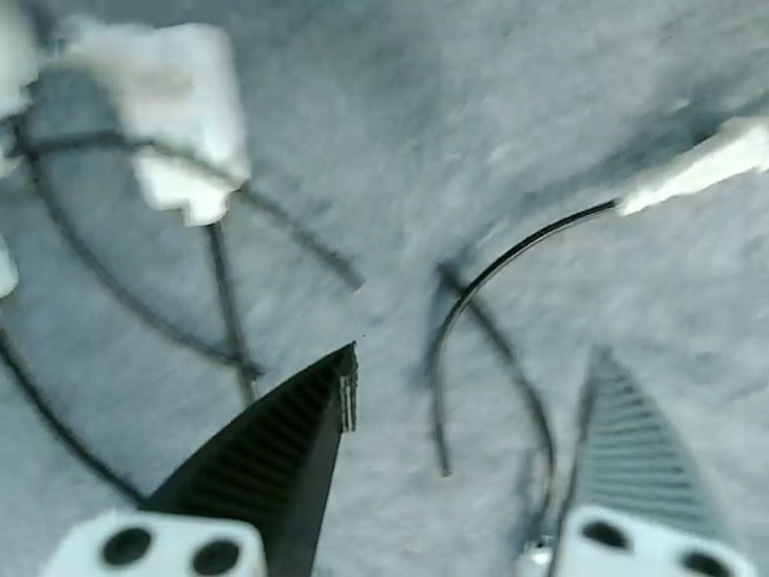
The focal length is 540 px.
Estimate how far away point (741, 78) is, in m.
0.18
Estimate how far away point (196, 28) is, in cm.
19.9
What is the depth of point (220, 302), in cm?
22.1
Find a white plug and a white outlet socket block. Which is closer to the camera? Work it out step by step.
White plug: pixel (738, 150), depth ~ 18.1 cm
White outlet socket block: pixel (170, 78), depth ~ 20.4 cm
Comparison: 18.1 < 20.4
Answer: white plug
